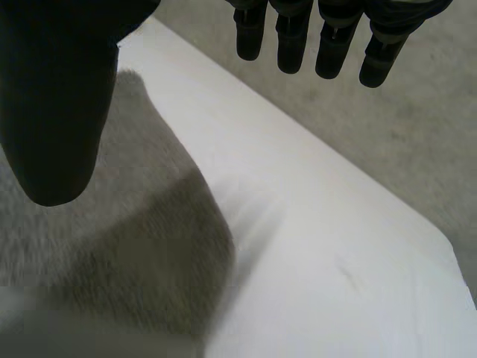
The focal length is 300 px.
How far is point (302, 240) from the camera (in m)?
0.370
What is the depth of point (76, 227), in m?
0.241
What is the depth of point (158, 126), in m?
0.400
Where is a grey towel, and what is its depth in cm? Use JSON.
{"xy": [136, 255], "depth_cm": 24.8}
